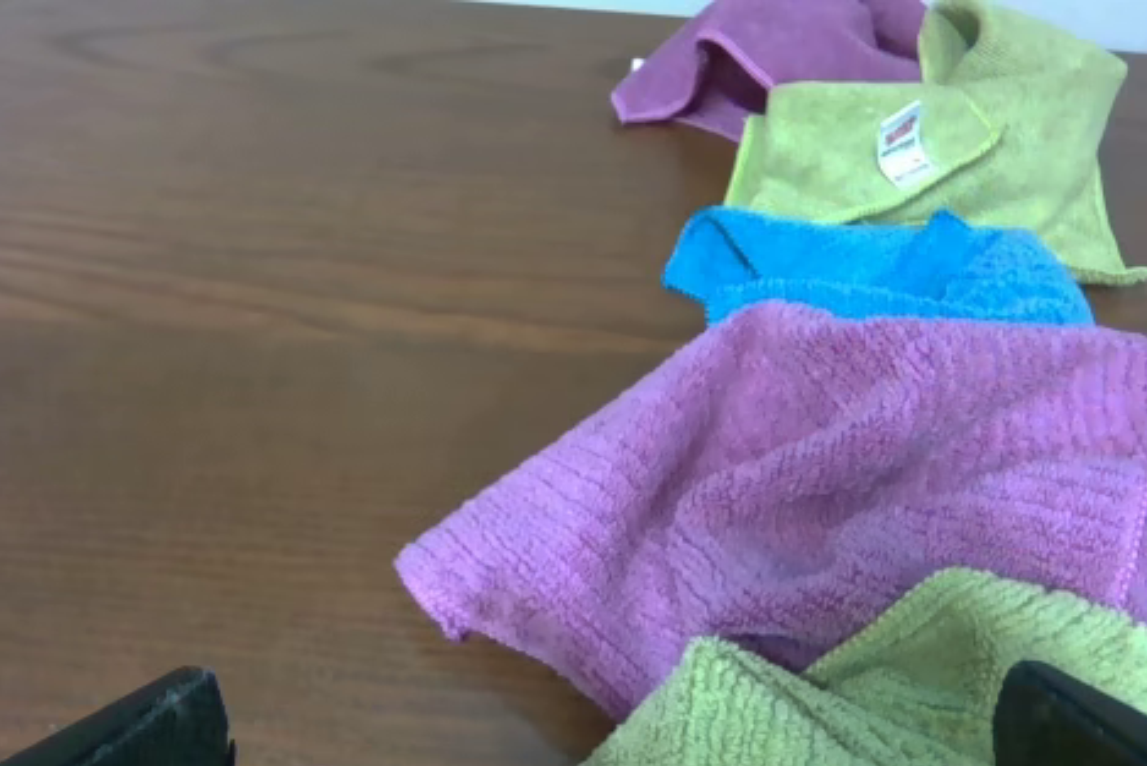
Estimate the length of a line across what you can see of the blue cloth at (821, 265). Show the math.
Real size ≈ 15.7 cm
Endpoints: (666, 267), (1062, 264)
Apparent size = √((1062 - 666)² + (267 - 264)²) = 396 px
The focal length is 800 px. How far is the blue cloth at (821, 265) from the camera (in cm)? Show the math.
Distance from the camera = focal length · real size / apparent size = 800 · 15.7 / 396 = 31.7 cm
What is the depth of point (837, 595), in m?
0.19
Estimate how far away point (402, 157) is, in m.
0.41
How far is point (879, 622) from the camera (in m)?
0.18
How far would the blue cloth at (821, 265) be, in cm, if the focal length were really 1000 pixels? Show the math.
Distance from the camera = focal length · real size / apparent size = 1000 · 15.7 / 396 = 39.6 cm
